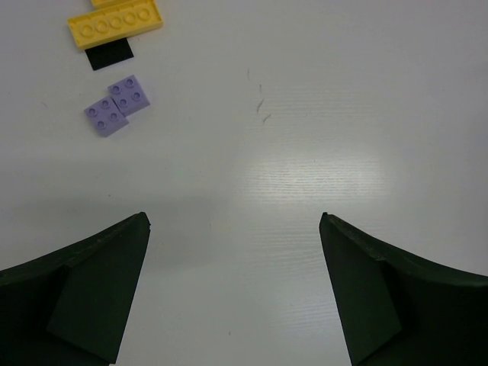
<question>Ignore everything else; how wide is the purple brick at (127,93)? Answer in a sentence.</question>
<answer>The real width of the purple brick at (127,93) is roughly 3.2 centimetres.</answer>
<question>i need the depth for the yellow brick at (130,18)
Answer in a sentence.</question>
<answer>The distance from the camera to the yellow brick at (130,18) is 33.0 centimetres.</answer>
